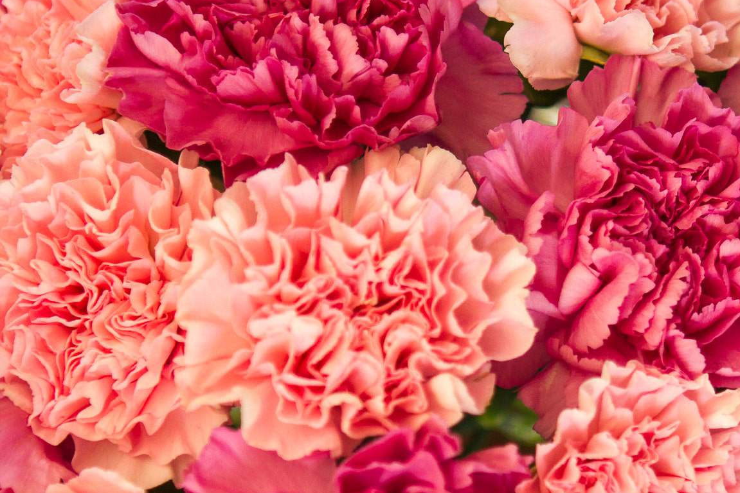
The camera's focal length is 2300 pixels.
What distance is the pale pink carnation near x=352, y=300 from the camera at (centimeters)? Digits only.
Answer: 43
Can you estimate how far the pink carnation near x=306, y=19 is from the spot at x=273, y=329 (centimeters)? Digits only.
Answer: 7
What's the distance to the pink carnation near x=306, y=19 from the camera position (centimeters)? Digits only.
Answer: 44
I want to know how far the spot at x=606, y=1 is from the camera. Use centimeters. Digits only.
Answer: 46
i need the depth for the spot at x=724, y=15
Use centimeters. Digits only.
Answer: 47
How distant is the spot at x=606, y=1 from the pale pink carnation near x=352, y=300 (centimeters)? Digits only.
Answer: 8
Need depth of the spot at x=273, y=329 from the camera. Use centimeters. Digits only.
Answer: 42
